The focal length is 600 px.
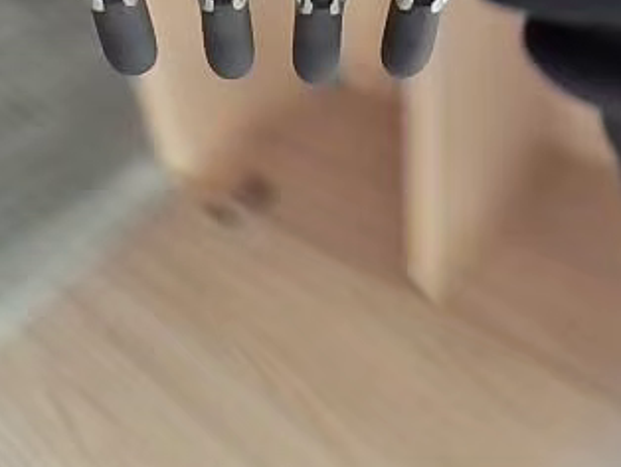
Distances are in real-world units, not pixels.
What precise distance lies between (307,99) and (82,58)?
31.4cm

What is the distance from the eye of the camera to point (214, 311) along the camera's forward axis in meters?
0.67

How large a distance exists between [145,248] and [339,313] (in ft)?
0.86

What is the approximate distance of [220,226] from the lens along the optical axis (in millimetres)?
737

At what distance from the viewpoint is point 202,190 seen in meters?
0.78

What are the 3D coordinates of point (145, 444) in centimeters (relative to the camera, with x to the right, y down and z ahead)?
(-15.7, 19.8, 59.1)

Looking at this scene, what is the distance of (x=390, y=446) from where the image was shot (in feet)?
1.82

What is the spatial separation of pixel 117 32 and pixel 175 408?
1.684 ft

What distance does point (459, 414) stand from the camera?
560 mm

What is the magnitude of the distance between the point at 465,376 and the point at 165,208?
418mm

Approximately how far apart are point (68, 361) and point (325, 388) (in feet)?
0.93

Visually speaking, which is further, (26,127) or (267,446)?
(26,127)

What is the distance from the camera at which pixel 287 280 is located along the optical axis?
0.67 metres

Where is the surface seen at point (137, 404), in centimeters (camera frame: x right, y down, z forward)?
(-17.3, 16.9, 61.4)

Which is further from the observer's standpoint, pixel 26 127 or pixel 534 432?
pixel 26 127

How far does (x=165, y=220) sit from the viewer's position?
75.8cm

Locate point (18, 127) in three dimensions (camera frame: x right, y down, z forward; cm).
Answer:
(-37.1, -13.5, 74.7)

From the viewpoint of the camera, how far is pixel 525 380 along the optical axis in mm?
569

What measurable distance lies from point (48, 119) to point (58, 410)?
37.2 cm

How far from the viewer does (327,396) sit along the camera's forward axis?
0.59 meters
